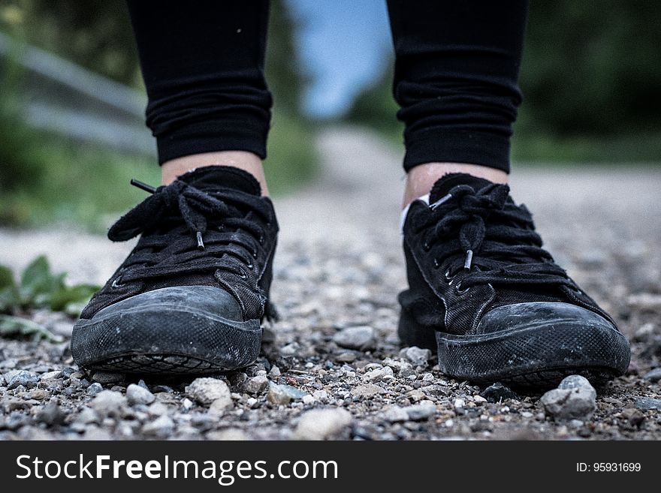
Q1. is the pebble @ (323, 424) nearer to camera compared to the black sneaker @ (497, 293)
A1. yep

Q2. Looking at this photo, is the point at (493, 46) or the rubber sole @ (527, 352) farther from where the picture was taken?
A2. the point at (493, 46)

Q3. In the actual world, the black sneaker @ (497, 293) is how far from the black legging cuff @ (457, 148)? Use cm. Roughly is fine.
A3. approximately 11 centimetres

